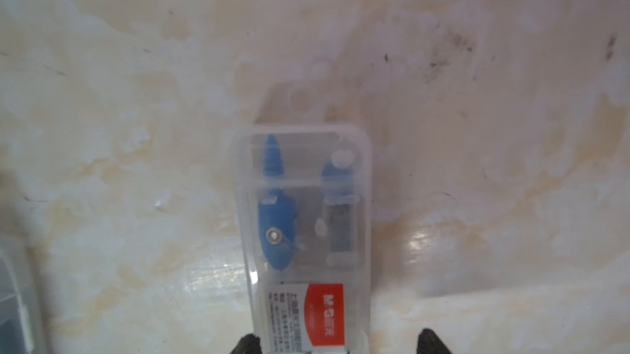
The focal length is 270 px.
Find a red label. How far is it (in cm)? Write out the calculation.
Pixel: (323, 313)
Opposite edges: (323, 284), (325, 346)
Size in the image = sqrt((325 - 323)**2 + (346 - 284)**2) = 62 px
Actual size ~ 2.1 cm
Distance = focal length * actual size / size in the image = 270 * 2.1 / 62 = 9.1 cm
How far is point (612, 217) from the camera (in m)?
0.10
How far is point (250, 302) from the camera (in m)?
0.11
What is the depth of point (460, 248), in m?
0.10
